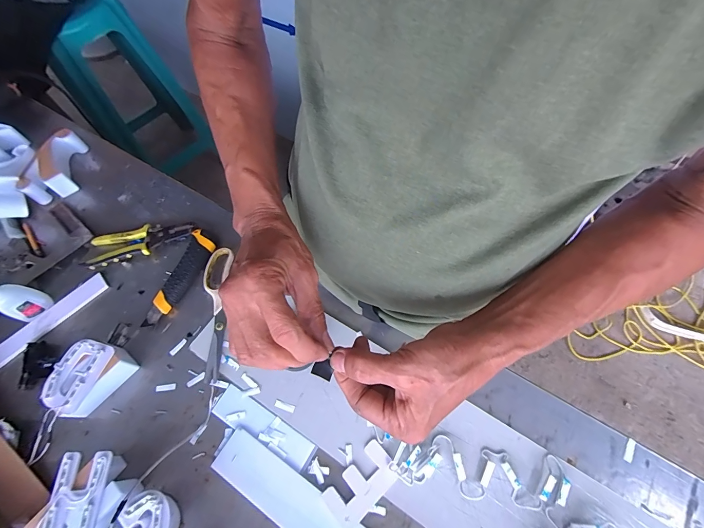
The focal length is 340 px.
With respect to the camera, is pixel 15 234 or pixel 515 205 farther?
pixel 15 234

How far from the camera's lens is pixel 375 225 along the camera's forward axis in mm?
266

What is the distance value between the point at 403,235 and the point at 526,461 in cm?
31.1

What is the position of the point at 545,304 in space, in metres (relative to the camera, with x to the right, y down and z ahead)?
(0.150, 0.032, 0.261)

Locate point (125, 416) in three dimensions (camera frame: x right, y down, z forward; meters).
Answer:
(-0.287, 0.194, 0.427)

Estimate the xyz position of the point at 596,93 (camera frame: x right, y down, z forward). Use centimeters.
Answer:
(11.8, -8.3, 16.3)

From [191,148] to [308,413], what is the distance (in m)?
1.430

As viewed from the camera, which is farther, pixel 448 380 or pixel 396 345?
pixel 396 345

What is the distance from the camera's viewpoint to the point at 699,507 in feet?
1.158

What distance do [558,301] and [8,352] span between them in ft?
2.187

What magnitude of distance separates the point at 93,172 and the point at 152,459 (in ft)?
1.710

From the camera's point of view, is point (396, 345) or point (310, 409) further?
point (396, 345)

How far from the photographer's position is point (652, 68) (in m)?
0.147

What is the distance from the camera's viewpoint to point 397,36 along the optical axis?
18.4cm

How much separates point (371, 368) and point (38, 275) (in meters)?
0.558

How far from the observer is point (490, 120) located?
0.184 m

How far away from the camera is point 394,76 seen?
208mm

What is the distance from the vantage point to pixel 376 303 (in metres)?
0.344

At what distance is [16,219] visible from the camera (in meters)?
0.552

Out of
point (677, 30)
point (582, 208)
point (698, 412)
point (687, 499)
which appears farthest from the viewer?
point (698, 412)

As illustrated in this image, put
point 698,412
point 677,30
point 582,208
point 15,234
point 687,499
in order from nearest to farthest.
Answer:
point 677,30, point 582,208, point 687,499, point 15,234, point 698,412

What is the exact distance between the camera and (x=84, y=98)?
1.143 meters

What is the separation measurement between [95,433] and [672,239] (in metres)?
0.631
